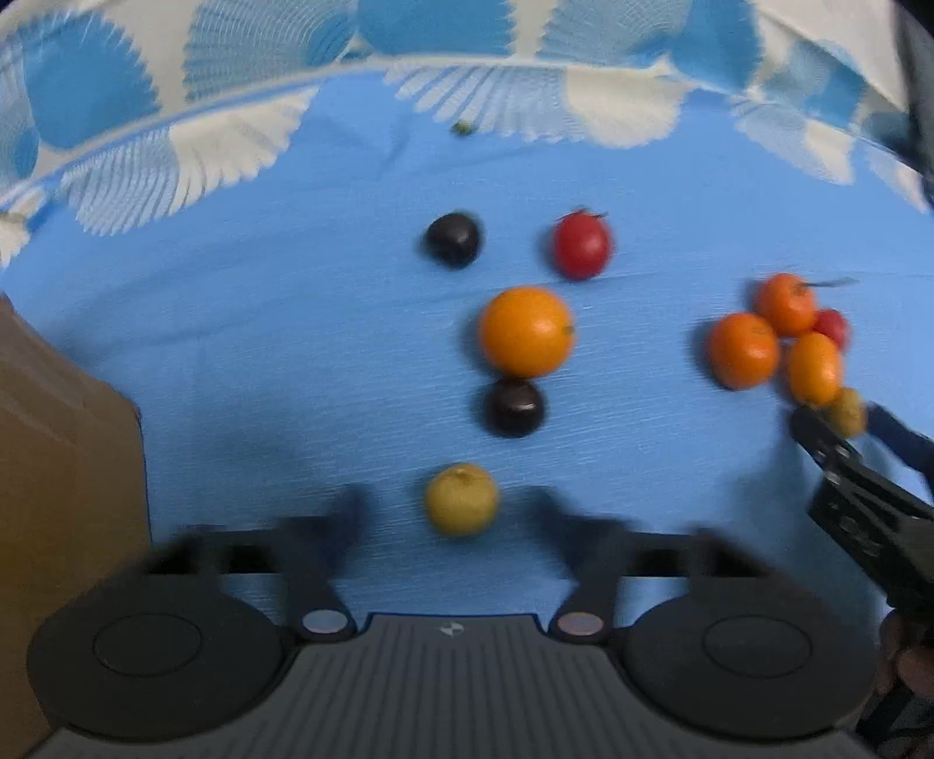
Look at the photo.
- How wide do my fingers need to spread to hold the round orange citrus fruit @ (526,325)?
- 37 millimeters
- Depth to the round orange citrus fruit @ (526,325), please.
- 158 millimeters
